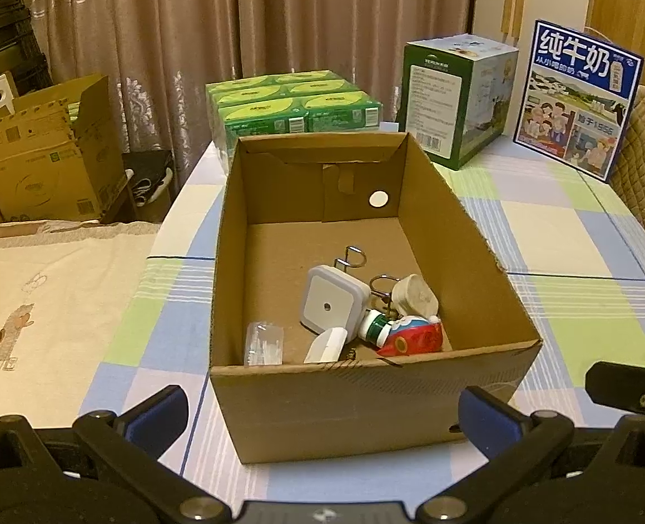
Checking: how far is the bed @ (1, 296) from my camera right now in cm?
~81.8 centimeters.
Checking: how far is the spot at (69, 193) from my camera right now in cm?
~105.6 centimeters.
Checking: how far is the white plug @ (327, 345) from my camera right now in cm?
~35.6 centimeters.
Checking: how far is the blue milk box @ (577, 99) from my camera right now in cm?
~65.4 centimeters.
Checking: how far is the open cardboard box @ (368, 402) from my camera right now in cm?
~25.2 centimeters.
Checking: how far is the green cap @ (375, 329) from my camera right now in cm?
~38.1 centimeters.
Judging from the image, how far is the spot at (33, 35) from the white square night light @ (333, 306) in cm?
~196.2 centimeters.
